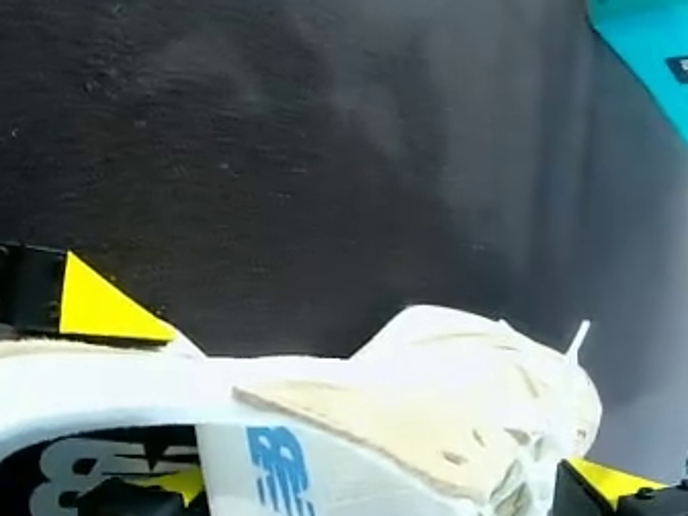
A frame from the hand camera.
Input: Which is farther from the spot the photo was taken from, the spot at pixel <173, 15> or the spot at pixel <105, 289>? Tell me briefly.
Output: I think the spot at pixel <173, 15>.
Input: Which is farther from the spot the photo was taken from, the spot at pixel <205, 412> or the spot at pixel <406, 259>? Tell me briefly.
Output: I think the spot at pixel <406, 259>.
Input: Which is farther from the spot the photo was taken from, the spot at pixel <48, 277> or the spot at pixel <271, 168>? Tell me briefly.
Output: I think the spot at pixel <271, 168>.
Input: The spot at pixel <205, 412> and the spot at pixel <406, 259>: distance? I need it in cm. Tell me briefly.
Output: Just about 14 centimeters.
Input: How far is the spot at pixel <250, 142> from me, looking through this camera? I need it in cm. Tell me briefly.
Output: I'd say 16 centimeters.
Input: Roughly how far is the spot at pixel <271, 168> from the spot at pixel <173, 15> in the actual scene? I need it in cm. Tell me briefly.
Output: Straight line: 8 centimeters.
Input: Can you measure the spot at pixel <250, 142> to the spot at pixel <48, 277>? I need it in cm. Tell me briefly.
Output: ~9 centimeters
